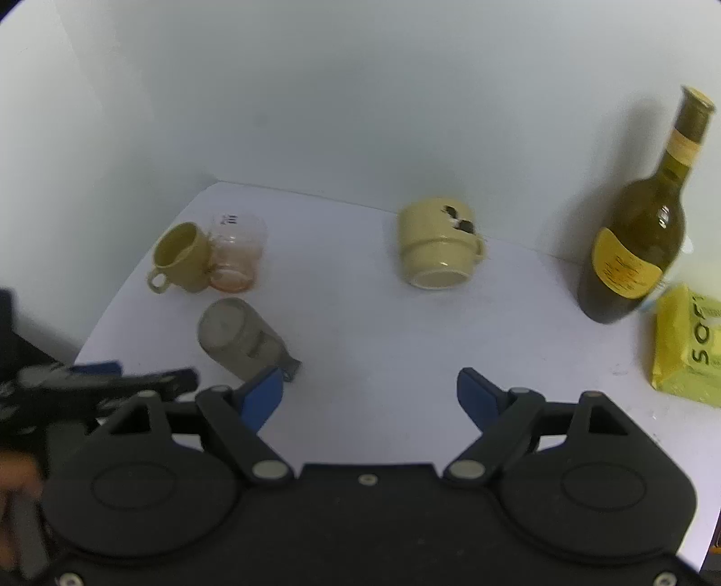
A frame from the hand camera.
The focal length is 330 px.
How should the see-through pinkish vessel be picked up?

Grip it gently and steadily, since it looks like it could be glass and might crack or slip.

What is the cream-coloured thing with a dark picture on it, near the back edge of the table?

It's a mug, turned upside down.

Checking: how far is the spot at (236, 252) from my camera right now, in inches? Leave out the unit.

17.1

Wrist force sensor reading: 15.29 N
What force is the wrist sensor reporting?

The wrist force sensor is reporting 15.29 N.

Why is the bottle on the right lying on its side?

It isn't lying down; the bottle is standing upright.

